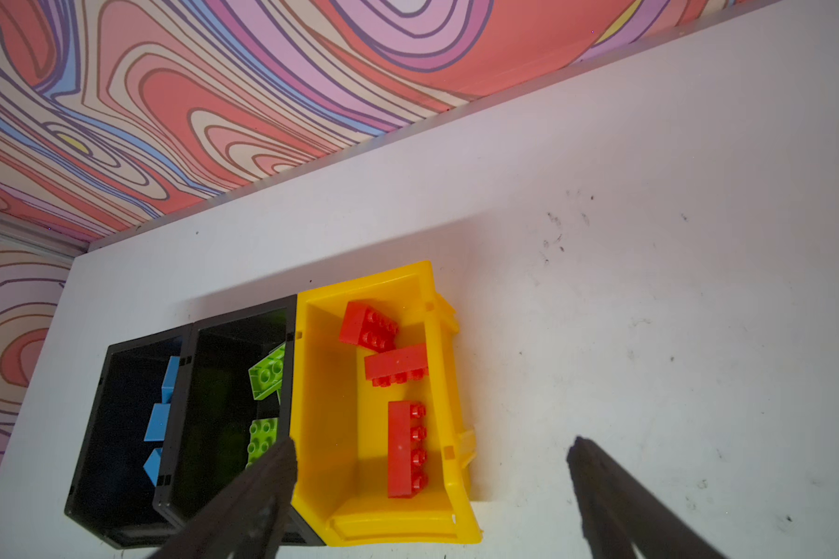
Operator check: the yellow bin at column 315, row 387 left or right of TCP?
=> Left.
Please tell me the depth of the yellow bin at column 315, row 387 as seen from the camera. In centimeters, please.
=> 24.6 centimeters.
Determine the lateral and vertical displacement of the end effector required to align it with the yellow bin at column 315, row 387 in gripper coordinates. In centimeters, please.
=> 8.7 centimeters left / 9.5 centimeters down.
